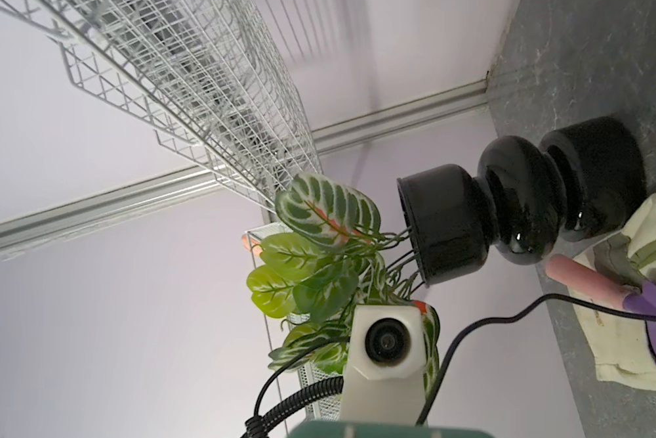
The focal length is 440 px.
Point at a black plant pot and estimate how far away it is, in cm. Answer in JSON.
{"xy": [568, 187], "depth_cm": 34.9}
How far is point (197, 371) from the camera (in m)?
0.741
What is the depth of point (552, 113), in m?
0.472
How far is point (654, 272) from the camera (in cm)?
33.8
